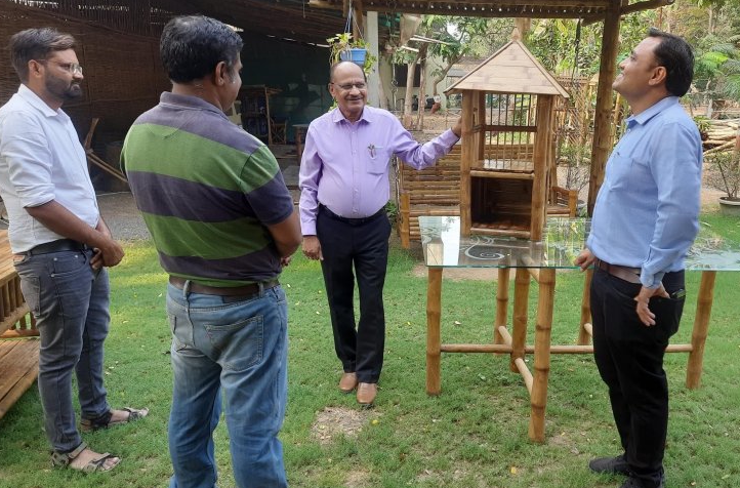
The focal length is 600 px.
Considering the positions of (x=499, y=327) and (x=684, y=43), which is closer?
(x=684, y=43)

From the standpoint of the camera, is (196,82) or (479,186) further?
(479,186)

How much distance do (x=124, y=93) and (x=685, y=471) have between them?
33.0 ft

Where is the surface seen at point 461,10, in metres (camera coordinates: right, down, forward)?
(0.95, -2.42, 6.25)

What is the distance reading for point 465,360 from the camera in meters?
4.00

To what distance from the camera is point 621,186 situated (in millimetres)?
2284

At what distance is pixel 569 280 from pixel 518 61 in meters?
3.36

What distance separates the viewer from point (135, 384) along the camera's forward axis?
3642 mm

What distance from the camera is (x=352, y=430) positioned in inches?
126

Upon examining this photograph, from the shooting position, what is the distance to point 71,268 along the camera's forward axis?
8.56ft

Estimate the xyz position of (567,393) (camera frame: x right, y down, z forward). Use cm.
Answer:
(117, 88, 355)

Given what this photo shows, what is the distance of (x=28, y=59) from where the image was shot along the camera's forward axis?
2539 millimetres

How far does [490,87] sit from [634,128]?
0.73m

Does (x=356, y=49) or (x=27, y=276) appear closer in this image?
(x=27, y=276)

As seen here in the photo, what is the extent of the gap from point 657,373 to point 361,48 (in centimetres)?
364

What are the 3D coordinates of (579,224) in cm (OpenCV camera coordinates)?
(127, -12, 362)

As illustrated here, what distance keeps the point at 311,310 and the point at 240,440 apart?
9.43ft

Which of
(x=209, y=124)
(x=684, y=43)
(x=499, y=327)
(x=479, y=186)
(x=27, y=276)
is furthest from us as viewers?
(x=499, y=327)

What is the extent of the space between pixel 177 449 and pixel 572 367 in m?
2.61

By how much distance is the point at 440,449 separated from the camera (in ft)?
9.88

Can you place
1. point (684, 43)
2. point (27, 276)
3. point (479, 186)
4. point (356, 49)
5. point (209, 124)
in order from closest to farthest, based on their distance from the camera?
1. point (209, 124)
2. point (684, 43)
3. point (27, 276)
4. point (479, 186)
5. point (356, 49)

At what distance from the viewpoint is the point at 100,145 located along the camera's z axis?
10.4 metres

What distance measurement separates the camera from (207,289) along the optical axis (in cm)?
198
